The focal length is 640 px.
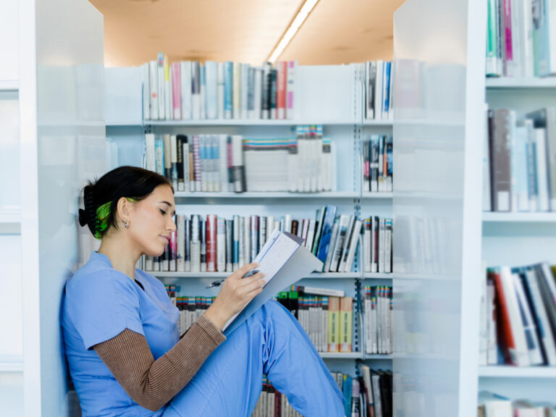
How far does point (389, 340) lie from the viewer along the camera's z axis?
3311 millimetres

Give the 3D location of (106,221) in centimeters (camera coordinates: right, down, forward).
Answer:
(-49, 4, 181)

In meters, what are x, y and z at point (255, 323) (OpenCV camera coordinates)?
(-0.06, 0.31, 1.73)

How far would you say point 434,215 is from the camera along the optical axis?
5.63 ft

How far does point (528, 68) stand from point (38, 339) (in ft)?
4.35

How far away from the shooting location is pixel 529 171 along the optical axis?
1.59 m

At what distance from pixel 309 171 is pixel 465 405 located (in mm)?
1833

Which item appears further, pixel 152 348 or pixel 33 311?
pixel 152 348

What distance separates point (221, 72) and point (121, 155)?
667 mm

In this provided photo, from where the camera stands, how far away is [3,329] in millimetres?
1588

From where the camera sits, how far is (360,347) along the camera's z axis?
332cm

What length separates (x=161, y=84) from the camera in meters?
3.24

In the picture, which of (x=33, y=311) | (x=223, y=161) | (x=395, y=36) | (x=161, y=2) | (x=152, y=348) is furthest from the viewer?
(x=161, y=2)

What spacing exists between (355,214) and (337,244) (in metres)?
0.20

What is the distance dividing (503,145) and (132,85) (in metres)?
2.15

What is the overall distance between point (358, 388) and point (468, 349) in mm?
1894

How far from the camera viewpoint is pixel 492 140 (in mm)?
1564

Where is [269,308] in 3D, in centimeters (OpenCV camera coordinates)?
(-3, 28, 177)

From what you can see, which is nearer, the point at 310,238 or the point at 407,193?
the point at 407,193

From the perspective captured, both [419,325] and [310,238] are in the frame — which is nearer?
[419,325]

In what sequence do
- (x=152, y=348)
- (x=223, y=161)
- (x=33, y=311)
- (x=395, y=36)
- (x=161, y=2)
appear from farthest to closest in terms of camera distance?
1. (x=161, y=2)
2. (x=223, y=161)
3. (x=395, y=36)
4. (x=152, y=348)
5. (x=33, y=311)

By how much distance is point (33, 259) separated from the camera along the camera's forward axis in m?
1.48

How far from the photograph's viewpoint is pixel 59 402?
1653mm
